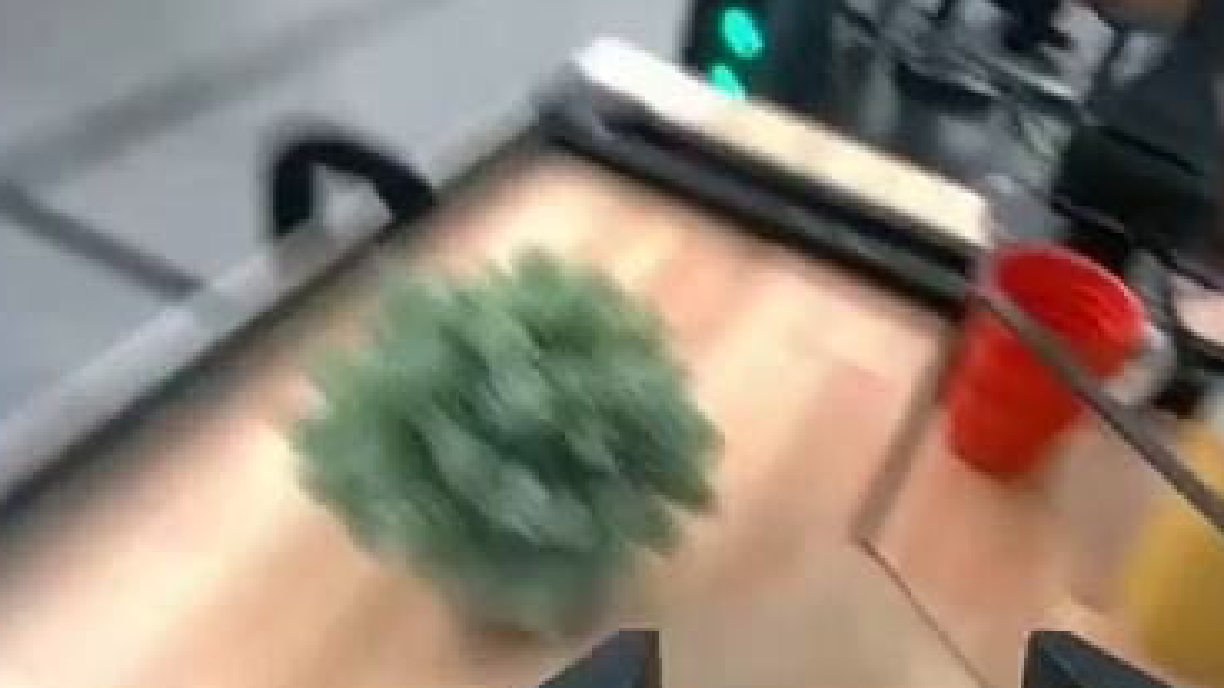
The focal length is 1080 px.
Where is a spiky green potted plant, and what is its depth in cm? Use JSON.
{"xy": [503, 440], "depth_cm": 36.2}
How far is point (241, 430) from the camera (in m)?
0.49
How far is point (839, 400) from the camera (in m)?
0.61
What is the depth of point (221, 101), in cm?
237.1
